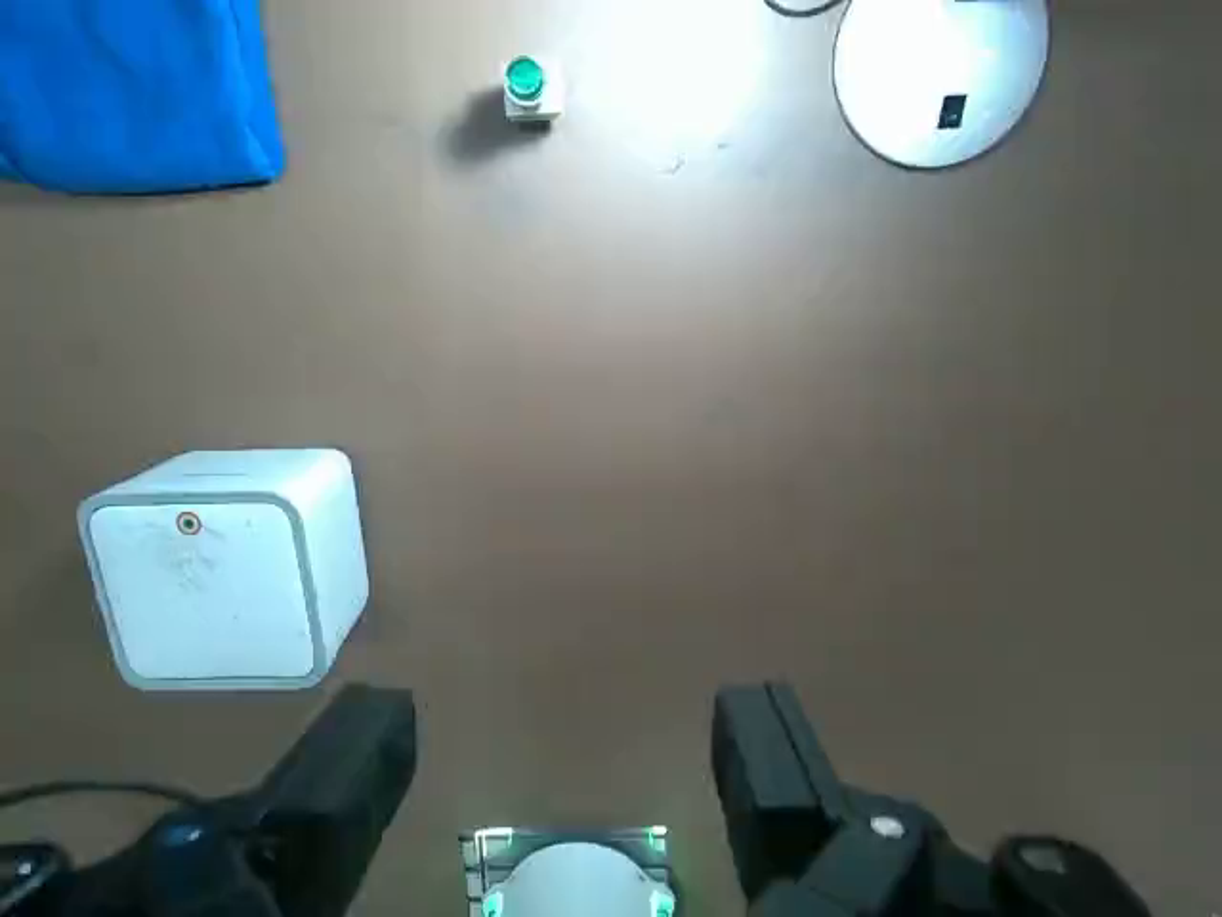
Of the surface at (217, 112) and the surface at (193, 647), the surface at (217, 112) is lower.
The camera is 22.0 inches above the table.
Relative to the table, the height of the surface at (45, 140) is 1.1 inches.
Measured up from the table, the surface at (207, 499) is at 4.6 inches.
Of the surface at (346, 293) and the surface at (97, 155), the surface at (97, 155) is higher.
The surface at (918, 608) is 0.0 inches above the table.
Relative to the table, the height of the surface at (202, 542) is 4.7 inches.
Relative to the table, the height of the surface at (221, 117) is 1.2 inches.
